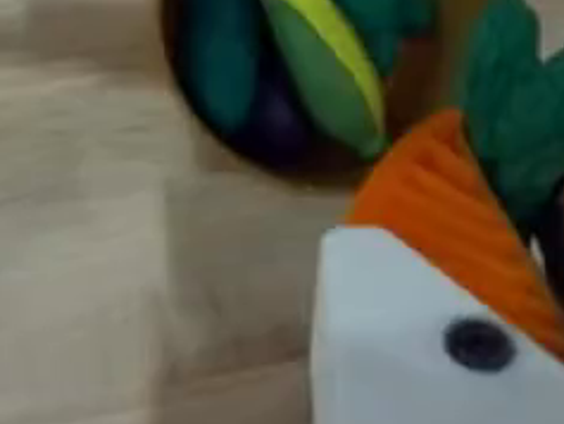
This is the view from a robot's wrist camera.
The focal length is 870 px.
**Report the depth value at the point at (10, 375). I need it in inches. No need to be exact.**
16

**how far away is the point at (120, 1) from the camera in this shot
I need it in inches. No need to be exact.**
17

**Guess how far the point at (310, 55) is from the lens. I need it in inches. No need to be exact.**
14

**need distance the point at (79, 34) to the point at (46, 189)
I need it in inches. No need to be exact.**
3

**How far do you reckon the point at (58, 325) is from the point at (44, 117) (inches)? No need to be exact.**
4

